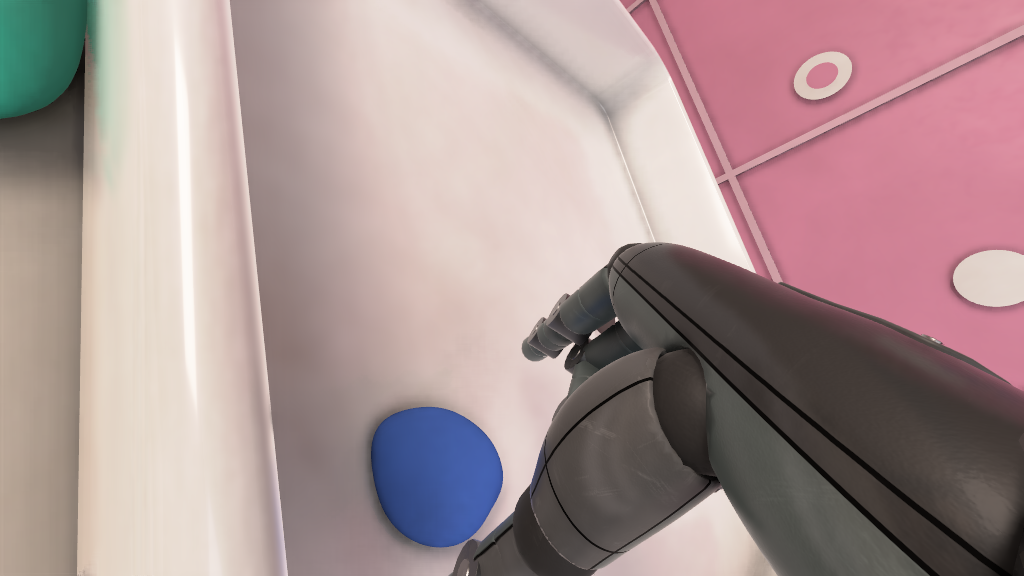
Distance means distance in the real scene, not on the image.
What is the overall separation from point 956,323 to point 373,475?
1.042m

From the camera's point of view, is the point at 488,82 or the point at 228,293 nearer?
the point at 228,293

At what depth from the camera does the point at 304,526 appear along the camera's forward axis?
156 mm

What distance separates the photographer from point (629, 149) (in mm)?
652

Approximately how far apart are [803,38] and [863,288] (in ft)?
1.873

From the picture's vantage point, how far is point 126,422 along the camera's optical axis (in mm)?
70

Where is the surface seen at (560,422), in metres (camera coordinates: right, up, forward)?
(0.012, -0.033, 0.098)

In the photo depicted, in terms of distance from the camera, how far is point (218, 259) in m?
0.065

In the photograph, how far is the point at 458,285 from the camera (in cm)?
26.8

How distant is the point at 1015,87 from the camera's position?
2.299 feet

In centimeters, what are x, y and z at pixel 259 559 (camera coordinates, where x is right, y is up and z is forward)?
(-3.5, -3.8, 5.6)

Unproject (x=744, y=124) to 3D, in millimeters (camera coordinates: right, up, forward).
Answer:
(563, 396, 968)

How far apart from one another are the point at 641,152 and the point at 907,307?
2.078 ft

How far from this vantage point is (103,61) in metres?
0.117

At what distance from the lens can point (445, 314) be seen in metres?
0.250

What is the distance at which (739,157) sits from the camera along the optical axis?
97.3 cm

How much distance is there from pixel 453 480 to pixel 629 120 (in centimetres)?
63.0

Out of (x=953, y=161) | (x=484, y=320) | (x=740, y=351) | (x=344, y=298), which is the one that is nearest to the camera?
(x=740, y=351)

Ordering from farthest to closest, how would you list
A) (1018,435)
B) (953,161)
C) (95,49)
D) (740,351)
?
(953,161) > (95,49) > (740,351) > (1018,435)

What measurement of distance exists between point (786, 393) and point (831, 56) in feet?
3.757

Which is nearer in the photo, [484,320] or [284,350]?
[284,350]

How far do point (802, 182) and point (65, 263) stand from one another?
3.688 feet

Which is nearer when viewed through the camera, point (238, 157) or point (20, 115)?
point (238, 157)
